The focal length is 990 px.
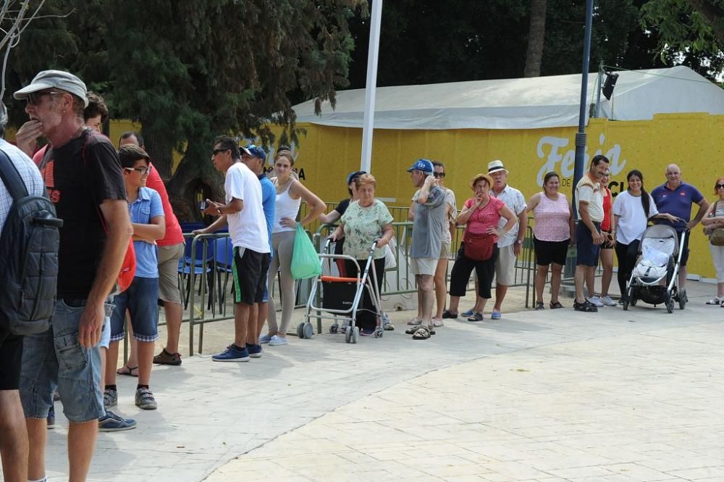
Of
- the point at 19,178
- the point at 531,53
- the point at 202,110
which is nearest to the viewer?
the point at 19,178

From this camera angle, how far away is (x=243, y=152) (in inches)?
344

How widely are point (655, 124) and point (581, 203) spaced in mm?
5739

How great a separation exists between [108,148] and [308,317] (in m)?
5.82

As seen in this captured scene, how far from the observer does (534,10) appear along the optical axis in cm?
3319

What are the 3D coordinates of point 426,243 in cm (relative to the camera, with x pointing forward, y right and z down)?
(1035, 68, 3)

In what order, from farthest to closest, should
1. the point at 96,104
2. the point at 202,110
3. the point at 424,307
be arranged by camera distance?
the point at 202,110 > the point at 424,307 > the point at 96,104

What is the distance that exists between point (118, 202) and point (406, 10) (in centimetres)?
3165

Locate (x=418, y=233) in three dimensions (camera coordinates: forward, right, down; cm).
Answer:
(1047, 60, -8)

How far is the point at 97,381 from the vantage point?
14.8 ft

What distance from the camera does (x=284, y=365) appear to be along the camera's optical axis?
848 cm

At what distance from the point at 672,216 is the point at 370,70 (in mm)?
4821

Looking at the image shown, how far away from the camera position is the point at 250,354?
341 inches

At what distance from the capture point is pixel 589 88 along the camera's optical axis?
19.4 metres

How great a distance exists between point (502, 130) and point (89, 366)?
16.4 meters

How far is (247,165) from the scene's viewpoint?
8.78m

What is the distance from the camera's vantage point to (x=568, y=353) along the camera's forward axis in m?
9.58

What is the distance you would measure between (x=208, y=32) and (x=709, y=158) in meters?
8.61

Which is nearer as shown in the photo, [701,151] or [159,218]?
[159,218]

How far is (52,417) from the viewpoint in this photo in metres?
6.10

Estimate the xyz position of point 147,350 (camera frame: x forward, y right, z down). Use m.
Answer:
(6.66, -1.45, 0.74)

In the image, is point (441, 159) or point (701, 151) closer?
point (701, 151)

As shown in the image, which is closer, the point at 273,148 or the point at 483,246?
the point at 483,246
